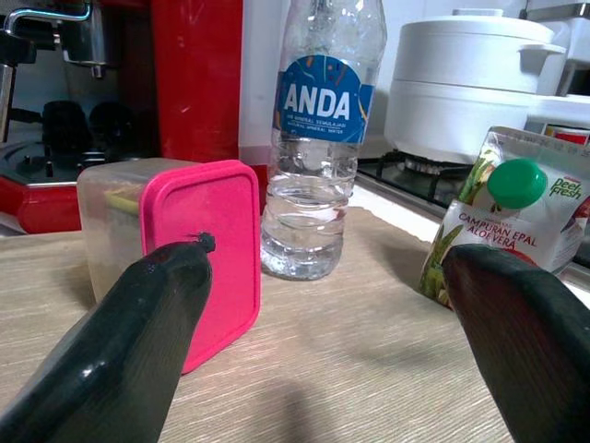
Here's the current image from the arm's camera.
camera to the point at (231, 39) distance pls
Approximately 10.7 in.
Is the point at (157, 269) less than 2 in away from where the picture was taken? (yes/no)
no
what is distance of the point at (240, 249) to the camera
Close to 7.2 in.
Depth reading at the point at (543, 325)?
2.5 in.
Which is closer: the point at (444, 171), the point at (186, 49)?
The point at (186, 49).
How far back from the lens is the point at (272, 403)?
Depth: 6.4 in.
